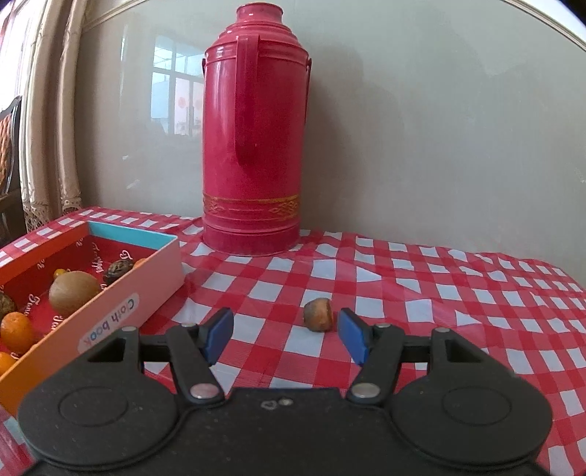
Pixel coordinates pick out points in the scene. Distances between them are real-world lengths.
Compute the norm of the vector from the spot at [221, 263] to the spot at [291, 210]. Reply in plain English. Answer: Around 4.7 inches, point to point.
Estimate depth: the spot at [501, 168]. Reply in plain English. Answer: Depth: 14.1 inches.
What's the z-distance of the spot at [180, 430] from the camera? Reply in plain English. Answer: 1.7 inches or so.
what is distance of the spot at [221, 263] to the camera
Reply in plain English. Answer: It's 13.5 inches away.
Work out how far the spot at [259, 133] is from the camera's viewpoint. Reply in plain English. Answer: That's 11.8 inches.
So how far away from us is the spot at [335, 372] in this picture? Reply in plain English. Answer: Roughly 7.5 inches.
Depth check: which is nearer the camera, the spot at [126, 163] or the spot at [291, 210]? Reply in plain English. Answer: Closer: the spot at [291, 210]
